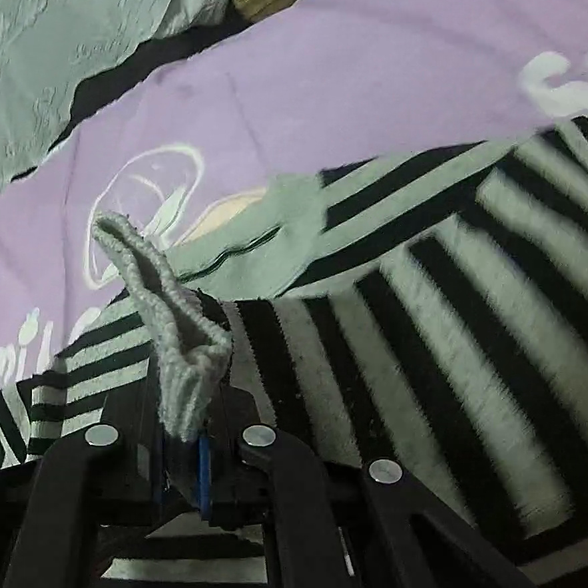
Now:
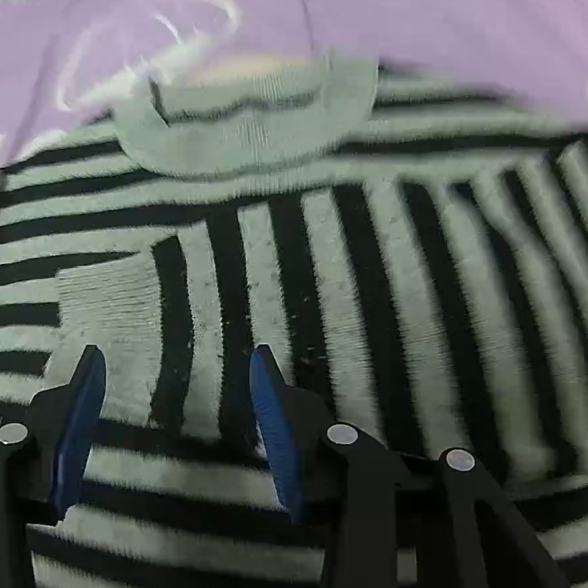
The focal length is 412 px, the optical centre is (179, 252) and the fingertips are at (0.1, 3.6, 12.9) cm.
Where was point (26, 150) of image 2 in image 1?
[73, 334]
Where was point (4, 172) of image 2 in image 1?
[61, 357]
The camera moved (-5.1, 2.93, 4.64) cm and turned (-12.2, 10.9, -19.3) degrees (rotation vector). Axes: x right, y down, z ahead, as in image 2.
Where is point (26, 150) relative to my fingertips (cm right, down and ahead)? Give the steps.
In image 1: (73, 334)
Lens distortion: too large to triangulate
Depth by eye ≈ 30.3 cm
Right of the camera ≈ -12.0 cm
Down from the camera ≈ -8.0 cm
Offset = (right, down, depth) - fingertips = (-12.0, -8.0, 30.3) - (0.1, 3.6, 12.9) = (-12.1, -11.6, 17.4) cm
Would the fingertips close on that exact spot? no
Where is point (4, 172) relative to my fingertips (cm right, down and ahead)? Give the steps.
In image 1: (61, 357)
Lens distortion: too large to triangulate
Depth by eye ≈ 27.6 cm
Right of the camera ≈ -12.7 cm
Down from the camera ≈ -5.8 cm
Offset = (right, down, depth) - fingertips = (-12.7, -5.8, 27.6) - (0.1, 3.6, 12.9) = (-12.8, -9.4, 14.7) cm
Would the fingertips close on that exact spot? no
